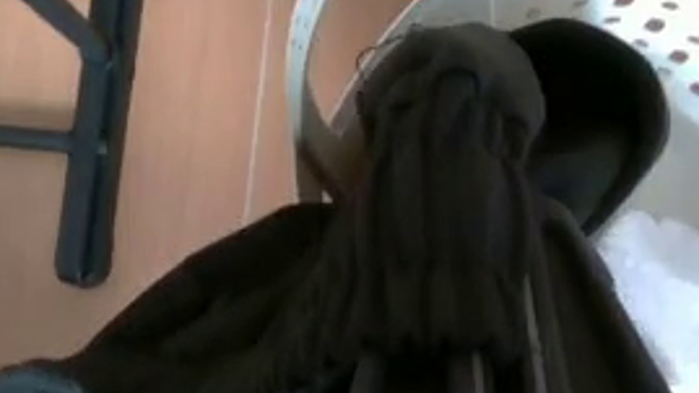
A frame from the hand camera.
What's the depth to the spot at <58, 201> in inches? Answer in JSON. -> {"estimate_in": 30.7}
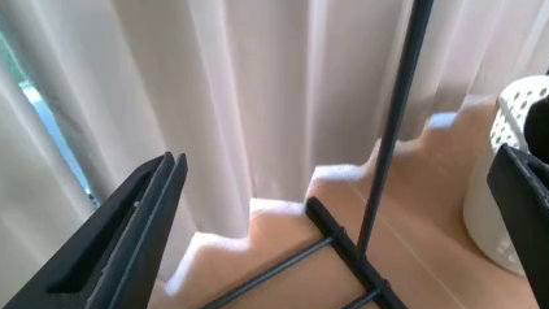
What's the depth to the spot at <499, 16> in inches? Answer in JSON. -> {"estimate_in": 41.2}
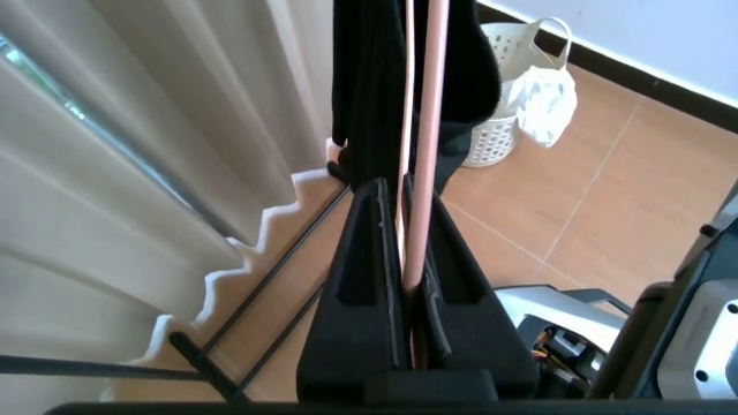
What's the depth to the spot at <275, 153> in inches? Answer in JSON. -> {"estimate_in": 45.9}
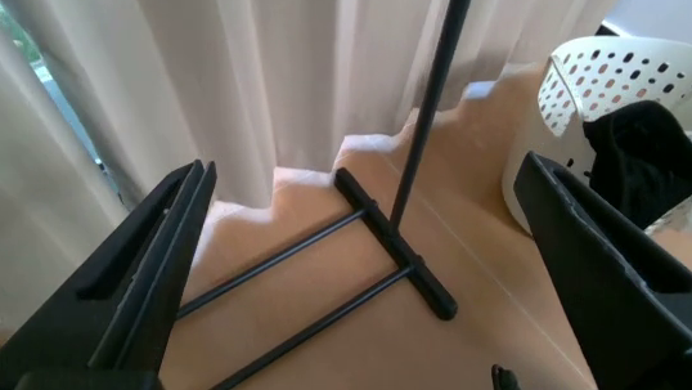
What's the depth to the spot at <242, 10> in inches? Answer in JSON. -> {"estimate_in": 23.5}
